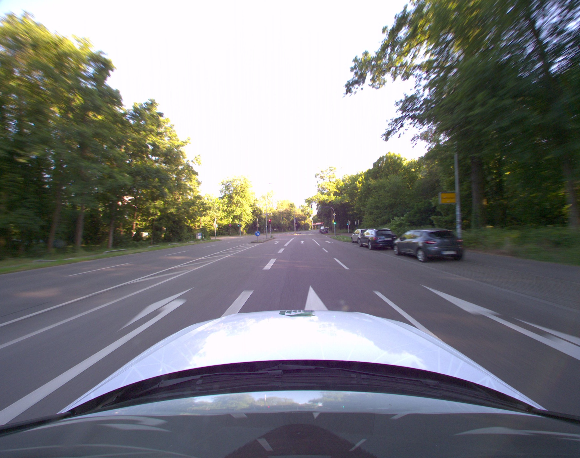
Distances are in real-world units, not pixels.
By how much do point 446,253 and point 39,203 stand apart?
24.7 metres

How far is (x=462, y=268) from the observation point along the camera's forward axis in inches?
307

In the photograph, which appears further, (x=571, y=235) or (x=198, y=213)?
(x=198, y=213)

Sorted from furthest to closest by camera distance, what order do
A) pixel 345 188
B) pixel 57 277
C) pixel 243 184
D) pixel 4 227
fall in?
pixel 345 188, pixel 243 184, pixel 4 227, pixel 57 277

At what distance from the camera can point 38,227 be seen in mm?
13620

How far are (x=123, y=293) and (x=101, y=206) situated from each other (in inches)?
476

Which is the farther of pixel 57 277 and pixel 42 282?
pixel 57 277

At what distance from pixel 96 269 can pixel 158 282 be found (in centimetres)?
500

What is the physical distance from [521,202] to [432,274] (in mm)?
11720

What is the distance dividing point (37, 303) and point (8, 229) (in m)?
14.7

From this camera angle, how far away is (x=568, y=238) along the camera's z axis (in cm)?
925

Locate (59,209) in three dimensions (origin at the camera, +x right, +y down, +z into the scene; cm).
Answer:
(-1902, -148, 1758)

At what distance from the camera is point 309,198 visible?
5438 centimetres

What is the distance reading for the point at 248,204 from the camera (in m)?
55.1

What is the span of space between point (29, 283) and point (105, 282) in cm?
252

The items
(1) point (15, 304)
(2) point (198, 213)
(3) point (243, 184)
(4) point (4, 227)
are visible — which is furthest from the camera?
(3) point (243, 184)

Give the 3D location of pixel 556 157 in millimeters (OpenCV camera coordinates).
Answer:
(11395, -3022, 9421)

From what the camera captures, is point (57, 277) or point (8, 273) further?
point (8, 273)

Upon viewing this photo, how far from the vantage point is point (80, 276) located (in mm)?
7602

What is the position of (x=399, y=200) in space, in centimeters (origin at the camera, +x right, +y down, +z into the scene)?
(1429, -362, 2949)

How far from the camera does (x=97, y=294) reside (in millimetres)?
5327

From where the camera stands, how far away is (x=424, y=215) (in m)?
20.1

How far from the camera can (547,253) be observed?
8698mm
